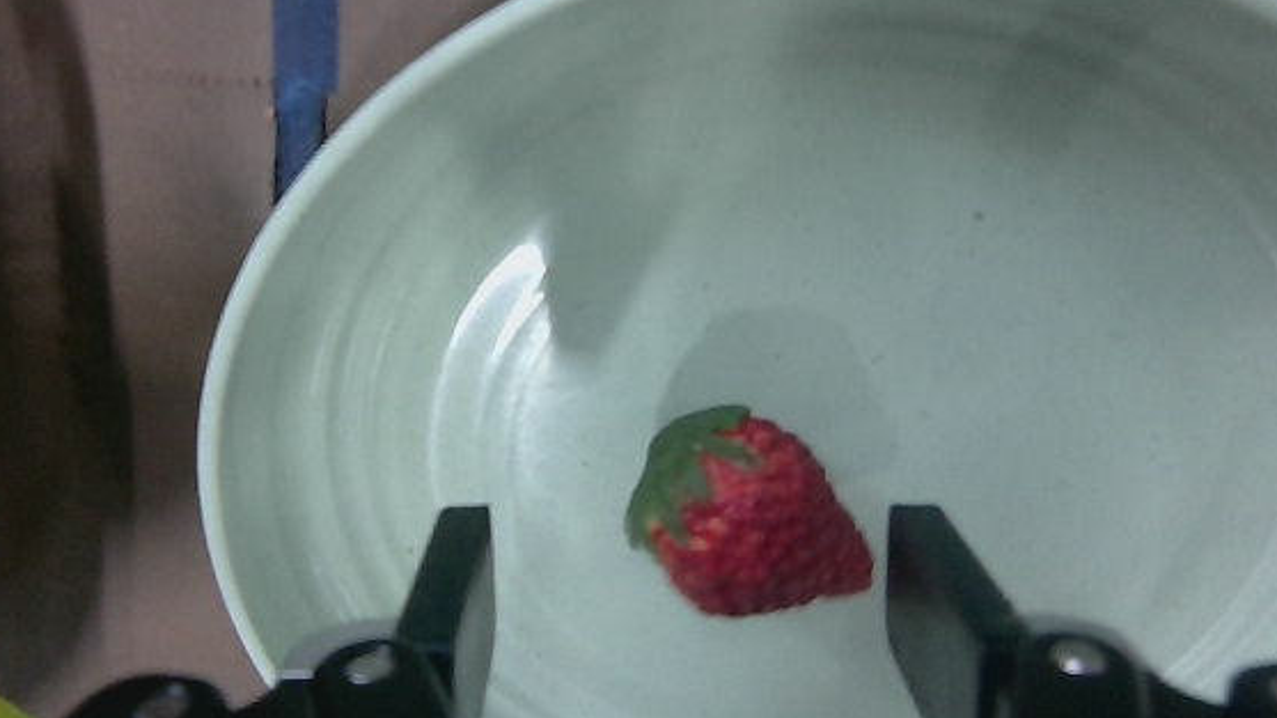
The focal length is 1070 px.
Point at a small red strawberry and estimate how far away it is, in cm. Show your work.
Pixel: (737, 508)
Opposite edges: (678, 421), (786, 607)
Size in pixels = sqrt((786 - 678)**2 + (607 - 421)**2) = 215 px
Actual size ~ 3.6 cm
Depth = focal length * actual size / size in pixels = 1070 * 3.6 / 215 = 17.9 cm
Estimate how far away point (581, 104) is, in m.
0.143
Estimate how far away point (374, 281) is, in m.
0.159
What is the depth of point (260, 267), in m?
0.145
